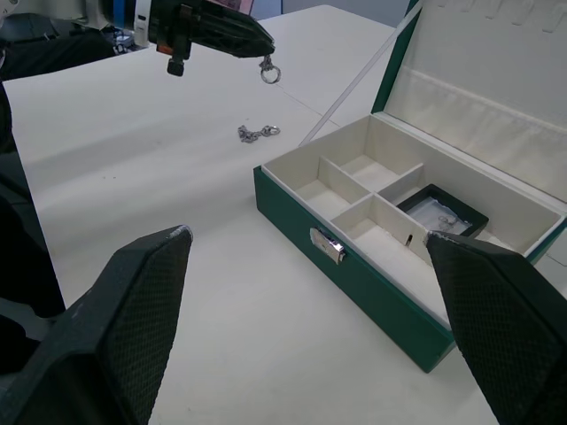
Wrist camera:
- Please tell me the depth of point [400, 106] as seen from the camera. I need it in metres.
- approx. 0.393 m
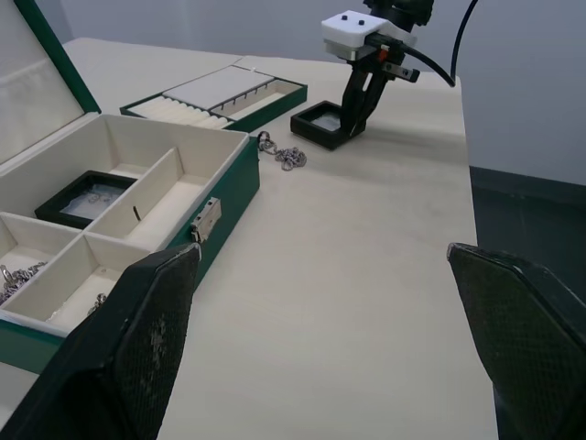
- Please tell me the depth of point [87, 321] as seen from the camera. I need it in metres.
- approx. 0.062 m
